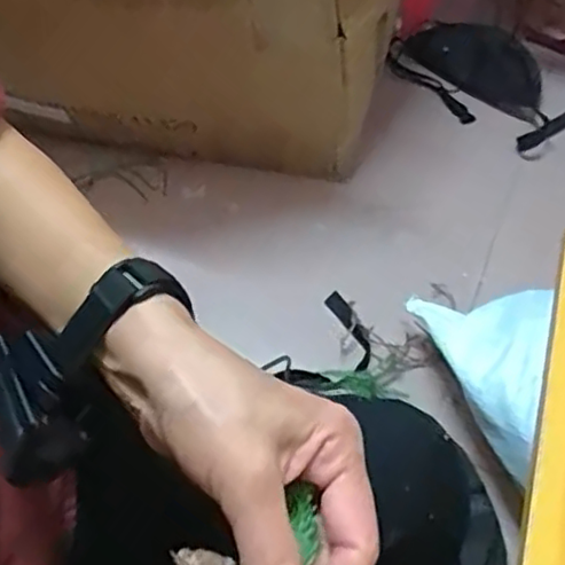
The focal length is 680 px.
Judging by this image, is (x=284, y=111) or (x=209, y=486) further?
(x=284, y=111)

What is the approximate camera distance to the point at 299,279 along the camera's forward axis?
1060mm

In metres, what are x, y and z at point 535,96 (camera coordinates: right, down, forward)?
(0.498, -0.364, 1.300)

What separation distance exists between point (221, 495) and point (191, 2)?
69.8cm

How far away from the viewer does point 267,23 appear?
881mm

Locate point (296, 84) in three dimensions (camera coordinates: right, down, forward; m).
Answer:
(0.020, -0.289, 0.964)

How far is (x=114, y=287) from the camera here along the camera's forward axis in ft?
1.01

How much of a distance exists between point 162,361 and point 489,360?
0.59m

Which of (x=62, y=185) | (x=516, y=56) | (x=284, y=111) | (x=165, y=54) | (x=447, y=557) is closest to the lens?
(x=62, y=185)

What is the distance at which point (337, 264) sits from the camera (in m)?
1.05

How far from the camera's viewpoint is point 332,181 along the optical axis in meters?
1.14

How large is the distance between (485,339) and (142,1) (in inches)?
22.64

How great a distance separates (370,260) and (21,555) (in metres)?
0.75

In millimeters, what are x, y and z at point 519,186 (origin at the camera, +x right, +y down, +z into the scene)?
(403, -165, 1147)

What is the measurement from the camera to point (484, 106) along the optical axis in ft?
4.11

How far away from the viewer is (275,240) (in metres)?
1.09

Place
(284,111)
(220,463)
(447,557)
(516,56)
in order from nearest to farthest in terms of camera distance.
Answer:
(220,463) < (447,557) < (284,111) < (516,56)

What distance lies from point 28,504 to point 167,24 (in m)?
0.63

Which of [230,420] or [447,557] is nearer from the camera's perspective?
[230,420]

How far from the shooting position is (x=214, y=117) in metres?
0.98

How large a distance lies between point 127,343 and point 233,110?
73.6 cm

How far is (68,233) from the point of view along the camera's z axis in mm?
332

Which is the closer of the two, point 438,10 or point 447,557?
point 447,557
